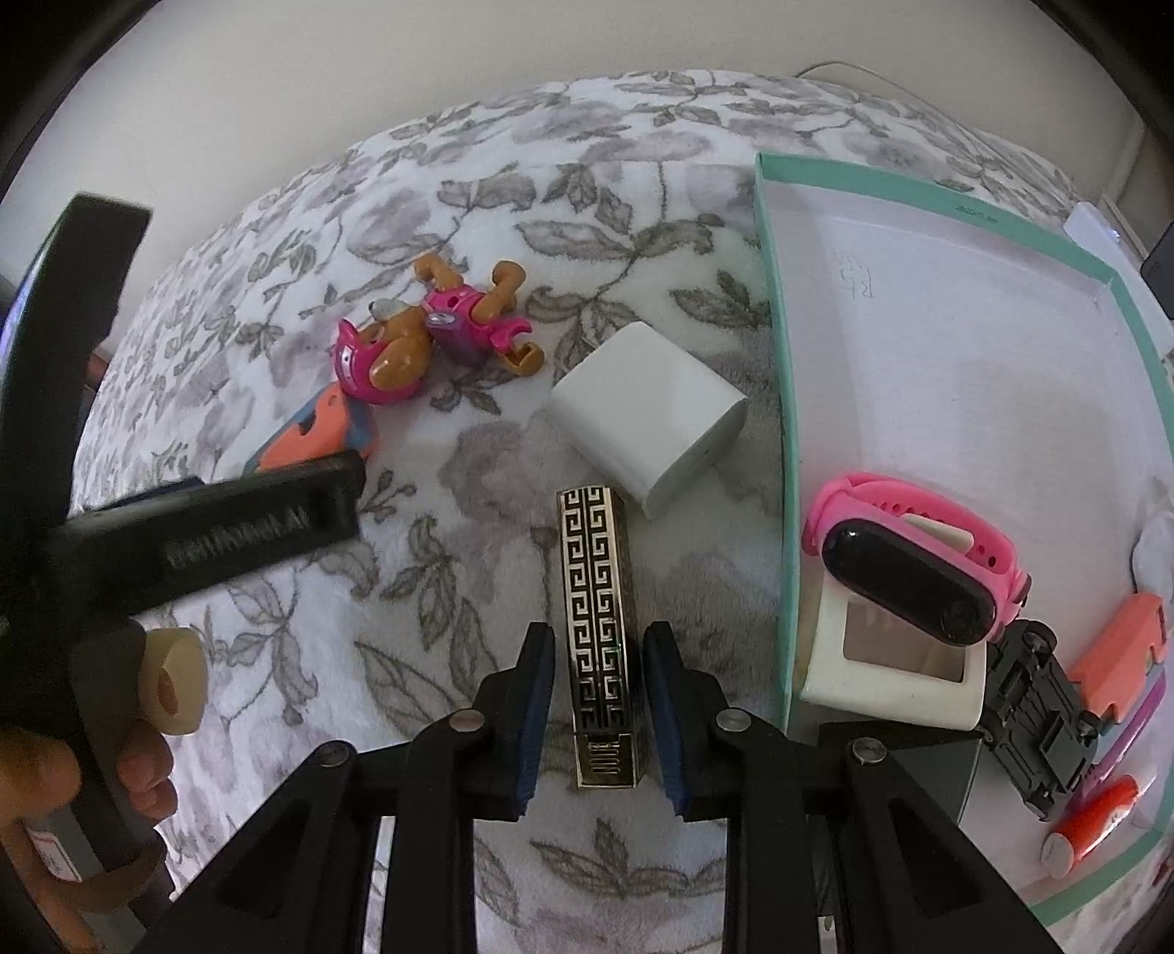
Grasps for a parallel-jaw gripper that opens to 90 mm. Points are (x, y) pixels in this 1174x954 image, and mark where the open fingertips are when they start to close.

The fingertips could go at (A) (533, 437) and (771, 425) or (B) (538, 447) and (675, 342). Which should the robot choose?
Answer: B

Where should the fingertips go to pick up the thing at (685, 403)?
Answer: [[657, 320], [669, 572]]

